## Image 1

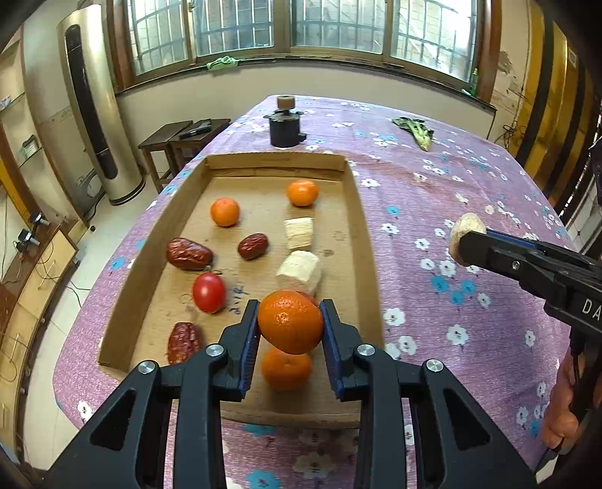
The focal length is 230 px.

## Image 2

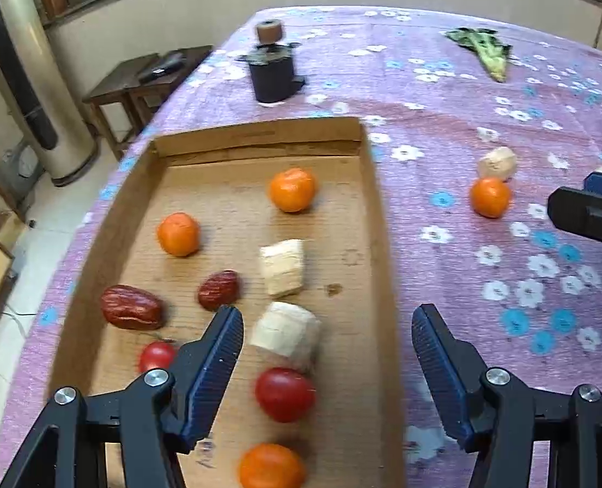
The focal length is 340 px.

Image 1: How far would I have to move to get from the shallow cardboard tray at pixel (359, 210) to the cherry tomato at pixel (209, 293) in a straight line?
168 millimetres.
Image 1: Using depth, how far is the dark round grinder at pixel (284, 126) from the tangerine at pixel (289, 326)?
363 millimetres.
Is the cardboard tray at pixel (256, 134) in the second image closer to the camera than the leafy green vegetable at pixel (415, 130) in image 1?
Yep.
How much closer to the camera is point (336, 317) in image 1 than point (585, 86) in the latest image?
255 millimetres.
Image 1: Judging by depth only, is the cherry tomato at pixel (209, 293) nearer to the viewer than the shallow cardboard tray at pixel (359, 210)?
Yep.
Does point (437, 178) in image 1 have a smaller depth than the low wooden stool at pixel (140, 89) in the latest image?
Yep.
